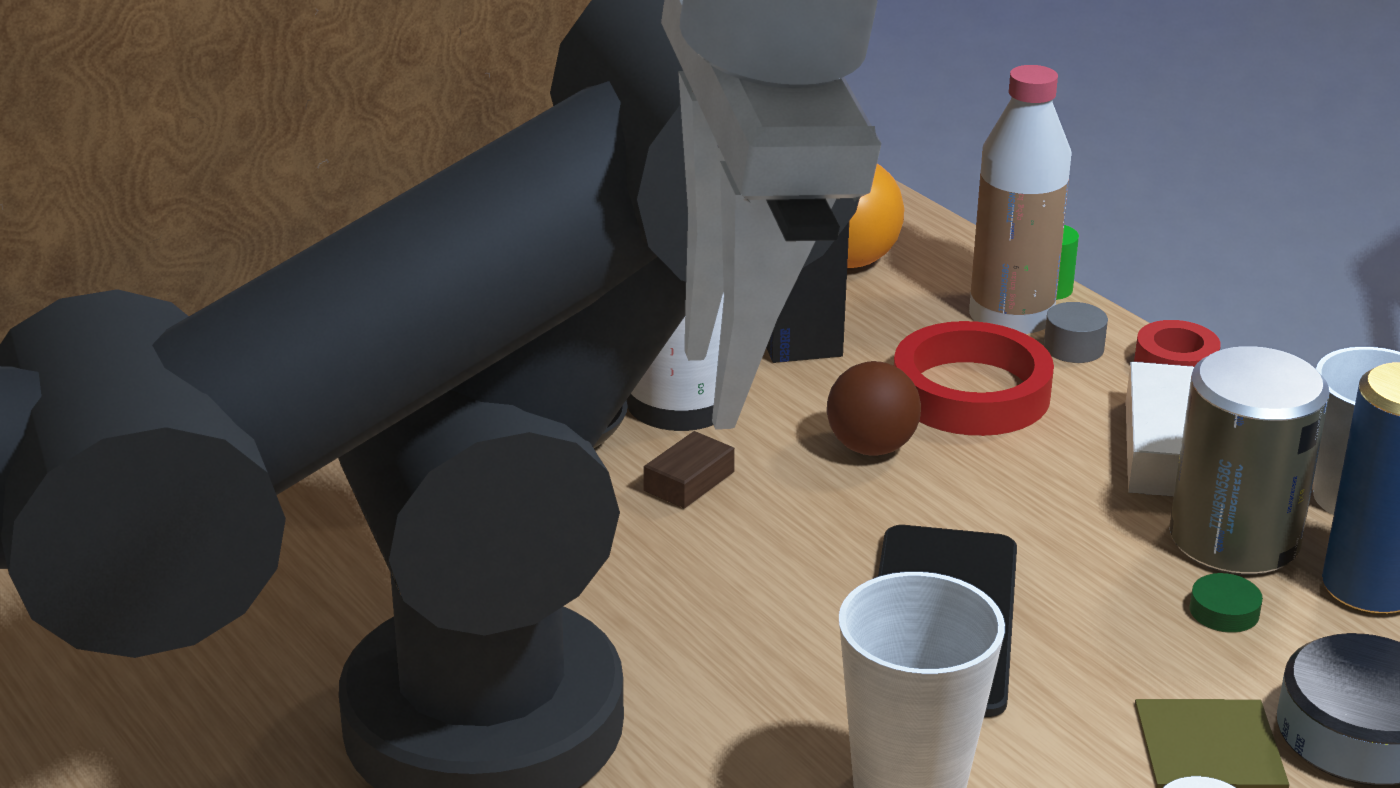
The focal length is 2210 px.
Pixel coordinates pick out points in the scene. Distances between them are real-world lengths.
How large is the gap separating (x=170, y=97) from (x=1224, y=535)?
28.95 inches

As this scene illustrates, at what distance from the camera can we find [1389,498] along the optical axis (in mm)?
1165

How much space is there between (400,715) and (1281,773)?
1.428ft

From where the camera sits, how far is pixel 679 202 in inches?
37.05

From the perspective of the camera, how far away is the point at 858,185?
0.68 meters

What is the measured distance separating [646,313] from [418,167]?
658mm

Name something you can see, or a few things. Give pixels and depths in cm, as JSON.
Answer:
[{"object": "cap", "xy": [1226, 602], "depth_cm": 119.7}, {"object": "ball", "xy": [873, 408], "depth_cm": 130.4}]

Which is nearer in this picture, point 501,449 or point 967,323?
point 501,449

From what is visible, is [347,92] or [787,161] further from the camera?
[347,92]

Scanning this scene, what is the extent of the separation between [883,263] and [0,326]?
0.60 m

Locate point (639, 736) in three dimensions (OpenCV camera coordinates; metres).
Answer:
(-0.031, 0.173, 1.118)

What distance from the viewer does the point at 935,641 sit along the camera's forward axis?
1.07 meters

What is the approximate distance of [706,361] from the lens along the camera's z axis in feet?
4.39

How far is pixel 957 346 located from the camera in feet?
4.68

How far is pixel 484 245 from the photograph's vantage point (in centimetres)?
92.5

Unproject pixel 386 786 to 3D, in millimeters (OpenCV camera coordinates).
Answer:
(-152, 190, 1070)

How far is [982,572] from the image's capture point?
1.23 meters

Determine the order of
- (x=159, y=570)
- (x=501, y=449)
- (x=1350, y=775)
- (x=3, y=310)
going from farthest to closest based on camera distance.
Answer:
(x=3, y=310) → (x=1350, y=775) → (x=501, y=449) → (x=159, y=570)
